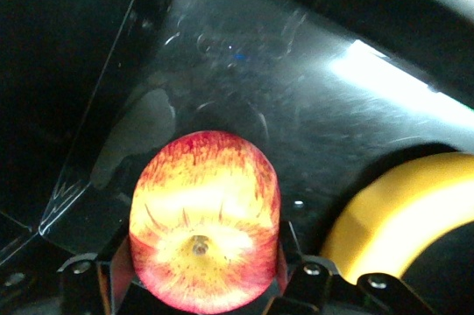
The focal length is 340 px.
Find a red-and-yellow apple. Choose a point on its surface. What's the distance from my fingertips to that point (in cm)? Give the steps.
Where the fingertips would meet: pixel (205, 248), depth ≈ 16.4 cm
Red-and-yellow apple: pixel (204, 233), depth ≈ 12.7 cm
Forward = object depth - fingertip depth = 12.7 - 16.4 = -3.7 cm
Right of the fingertips ≈ 0.2 cm
Down from the fingertips ≈ -2.0 cm
Total distance = √(forward² + right² + down²) = √((-3.7)² + 0.2² + (-2.0)²) = 4.2 cm
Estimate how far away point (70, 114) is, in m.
0.20
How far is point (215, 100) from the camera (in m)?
0.21
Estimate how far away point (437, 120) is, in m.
0.20
